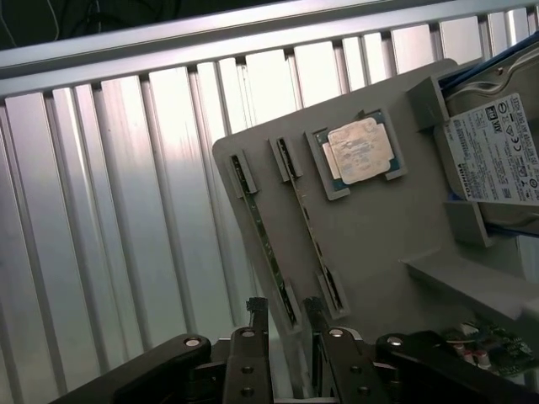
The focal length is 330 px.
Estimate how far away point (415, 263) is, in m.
0.262
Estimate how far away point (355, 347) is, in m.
0.098
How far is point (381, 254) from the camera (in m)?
0.268
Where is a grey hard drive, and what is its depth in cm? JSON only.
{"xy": [497, 151], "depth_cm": 19.5}
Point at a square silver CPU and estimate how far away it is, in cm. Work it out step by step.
Position in the image: (361, 151)
Opposite edges: (327, 161), (389, 140)
Size in pixels = √((389 - 327)² + (161 - 140)²) = 65 px
True size ≈ 5.0 cm
Depth = focal length · true size / size in pixels = 330 · 5.0 / 65 = 25.4 cm
